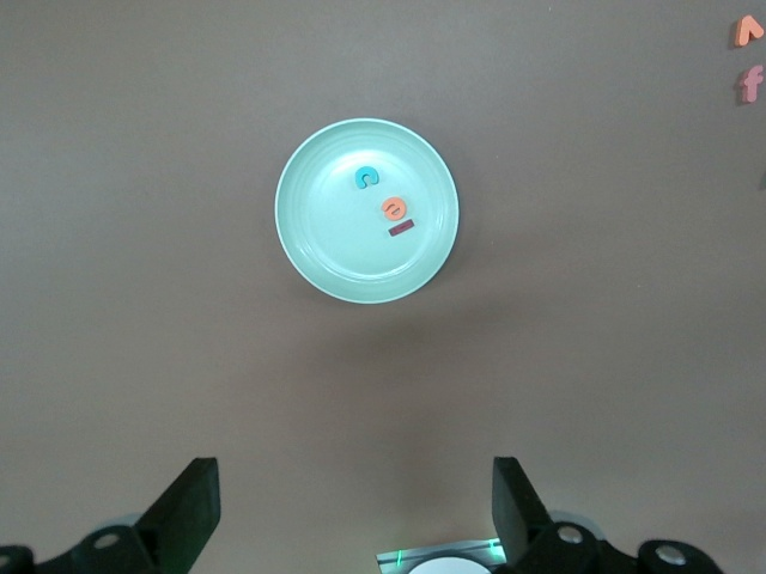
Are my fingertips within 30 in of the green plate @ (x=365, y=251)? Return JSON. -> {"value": true}
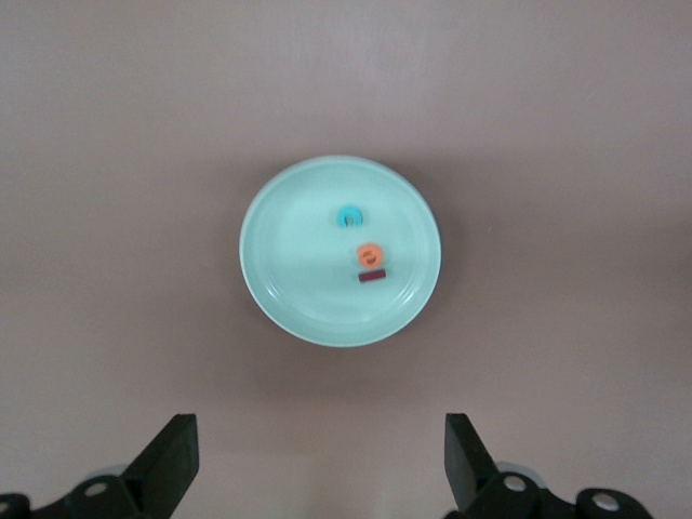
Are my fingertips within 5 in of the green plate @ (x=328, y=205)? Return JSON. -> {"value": false}
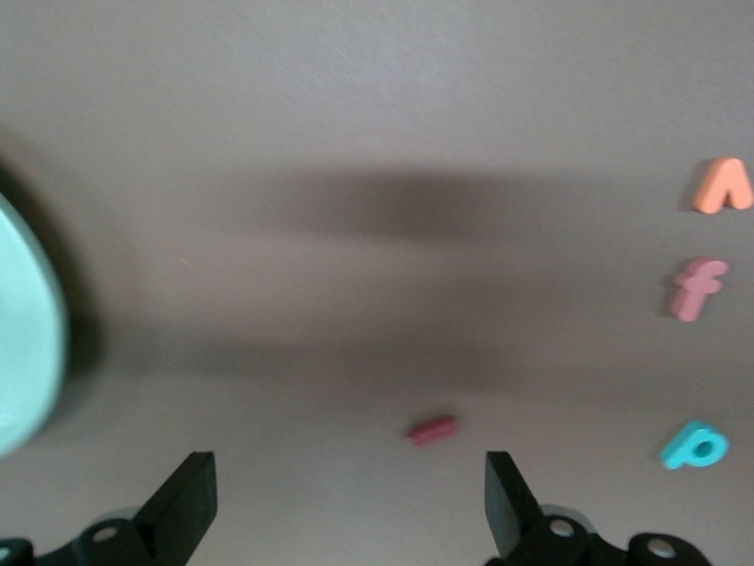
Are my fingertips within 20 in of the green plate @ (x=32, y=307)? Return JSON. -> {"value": true}
